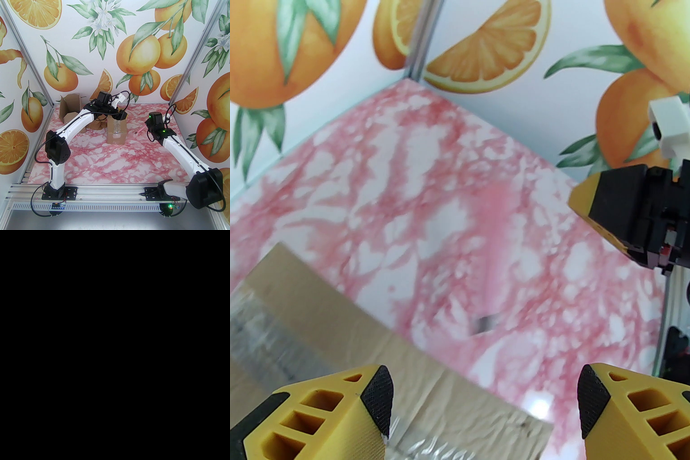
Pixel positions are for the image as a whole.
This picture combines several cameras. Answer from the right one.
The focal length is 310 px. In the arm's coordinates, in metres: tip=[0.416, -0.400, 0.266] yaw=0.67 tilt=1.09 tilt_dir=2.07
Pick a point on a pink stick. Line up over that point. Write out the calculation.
Pink stick: pixel (492, 269)
Going straight down, the gripper lands at: (423, 387)
Offset right in the image ~ 0.113 m
Offset up in the image ~ 0.175 m
Image right, in the arm's axes = (cos(yaw), sin(yaw)) = (cos(0.67), sin(0.67)) = (0.784, 0.621)
Image up, in the arm's axes = (-sin(yaw), cos(yaw)) = (-0.621, 0.784)
Move = offset right * image right + offset up * image up = 0.113 * (0.784, 0.621) + 0.175 * (-0.621, 0.784) = (-0.020, 0.207) m
Goal = tip + move = (0.416, -0.400) + (-0.020, 0.207) = (0.396, -0.193) m
Length of the move = sqrt((-0.020)**2 + 0.207**2) = 0.208 m
Lined up before moving (within 0.02 m)? 0.208 >= 0.02, so no
